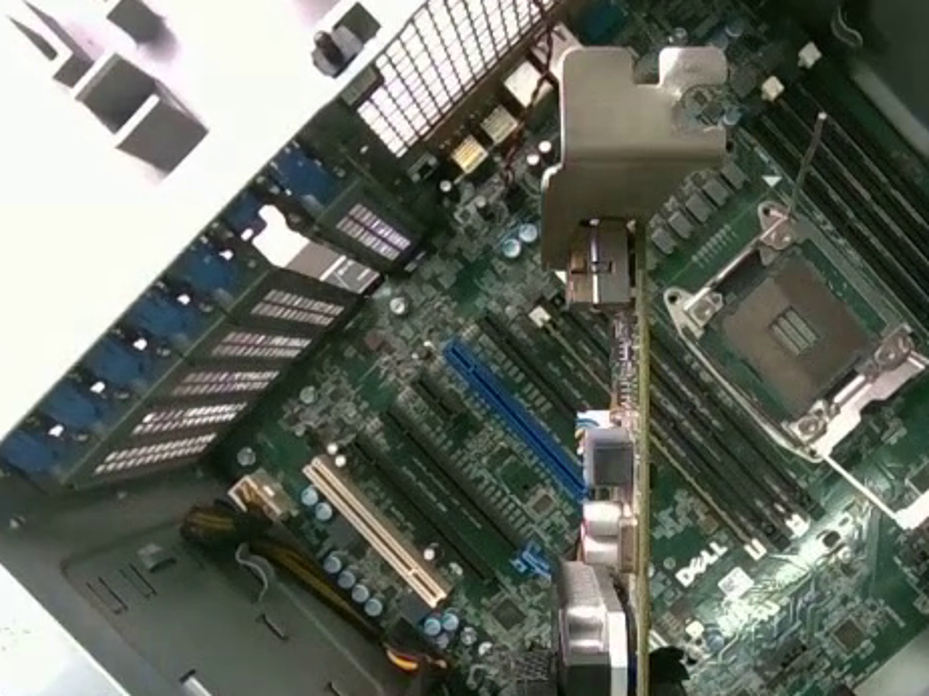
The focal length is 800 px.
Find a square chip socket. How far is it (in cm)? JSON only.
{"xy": [801, 338], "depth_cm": 35.2}
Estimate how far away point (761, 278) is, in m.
0.351
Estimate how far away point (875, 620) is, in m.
0.365
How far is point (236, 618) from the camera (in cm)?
30.1
